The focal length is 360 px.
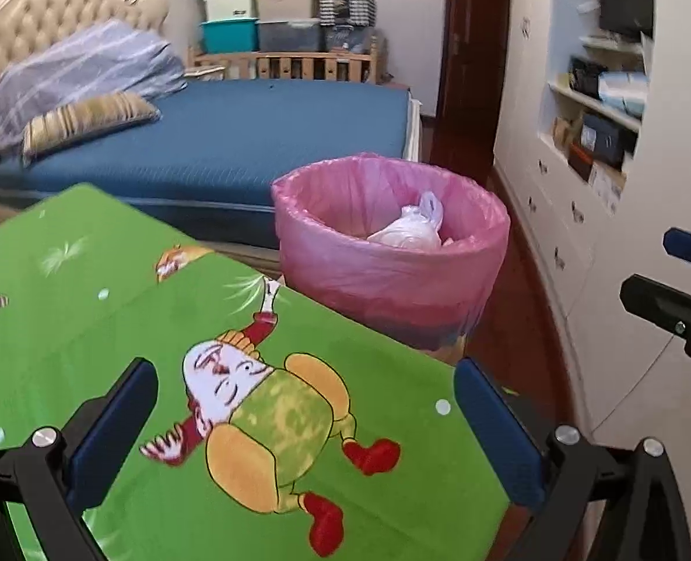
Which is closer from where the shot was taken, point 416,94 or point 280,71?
point 280,71

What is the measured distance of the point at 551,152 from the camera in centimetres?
141.5

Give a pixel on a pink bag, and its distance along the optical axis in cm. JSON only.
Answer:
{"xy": [389, 250], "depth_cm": 27.1}

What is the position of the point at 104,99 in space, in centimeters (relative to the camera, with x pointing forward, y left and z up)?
(96.9, 86.7, 65.6)

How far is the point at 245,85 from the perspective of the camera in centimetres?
176.2

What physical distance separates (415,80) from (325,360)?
12.572 feet

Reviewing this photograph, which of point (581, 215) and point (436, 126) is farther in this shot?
point (436, 126)

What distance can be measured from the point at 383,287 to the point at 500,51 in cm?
359.7

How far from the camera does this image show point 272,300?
0.26m

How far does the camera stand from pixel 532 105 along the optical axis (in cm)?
165.7

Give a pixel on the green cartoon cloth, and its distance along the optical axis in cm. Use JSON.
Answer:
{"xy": [133, 343], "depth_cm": 20.4}

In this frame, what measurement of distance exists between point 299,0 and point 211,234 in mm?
2682

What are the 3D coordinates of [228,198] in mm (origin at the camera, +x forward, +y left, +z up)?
(736, 251, 176)

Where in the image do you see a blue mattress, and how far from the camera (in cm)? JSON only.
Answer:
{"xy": [249, 140], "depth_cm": 92.0}

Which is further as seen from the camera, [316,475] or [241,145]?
[241,145]

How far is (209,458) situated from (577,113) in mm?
1929

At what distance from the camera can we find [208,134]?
96.3 cm

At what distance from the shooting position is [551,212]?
1.41 m

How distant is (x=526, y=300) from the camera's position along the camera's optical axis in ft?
4.64

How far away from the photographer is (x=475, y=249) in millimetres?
280
